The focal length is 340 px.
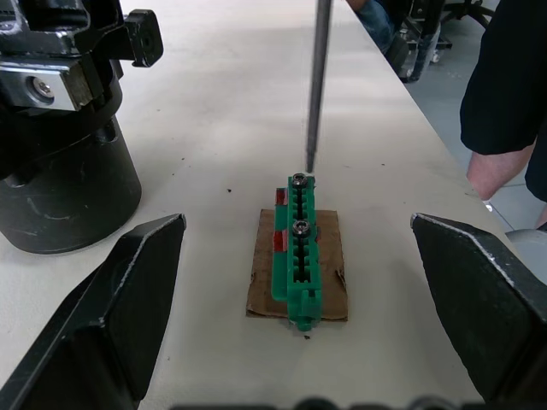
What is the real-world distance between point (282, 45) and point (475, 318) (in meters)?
0.220

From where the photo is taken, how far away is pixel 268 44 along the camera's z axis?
0.240 metres

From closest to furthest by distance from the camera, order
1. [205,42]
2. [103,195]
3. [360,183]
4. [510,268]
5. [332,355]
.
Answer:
[510,268] → [332,355] → [103,195] → [360,183] → [205,42]

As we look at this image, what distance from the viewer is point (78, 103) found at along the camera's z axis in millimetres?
72

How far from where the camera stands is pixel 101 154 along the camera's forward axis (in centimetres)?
9.9

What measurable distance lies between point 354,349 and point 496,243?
0.136ft

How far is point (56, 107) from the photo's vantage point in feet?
0.233

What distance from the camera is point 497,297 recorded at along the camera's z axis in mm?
63

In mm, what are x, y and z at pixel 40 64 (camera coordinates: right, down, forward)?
(-47, -28, 67)

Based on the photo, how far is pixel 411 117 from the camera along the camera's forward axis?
16.8cm

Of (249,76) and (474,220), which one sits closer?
(474,220)

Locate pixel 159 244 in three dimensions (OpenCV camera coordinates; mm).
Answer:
(-27, 9, 81)

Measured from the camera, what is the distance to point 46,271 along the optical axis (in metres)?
0.103

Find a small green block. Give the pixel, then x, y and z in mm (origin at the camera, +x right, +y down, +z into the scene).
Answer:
(296, 257), at (6, 14, 89)

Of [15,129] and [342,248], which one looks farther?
[342,248]

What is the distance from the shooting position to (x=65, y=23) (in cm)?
7.0

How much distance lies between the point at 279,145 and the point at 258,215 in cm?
4.3

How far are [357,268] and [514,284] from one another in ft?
0.152
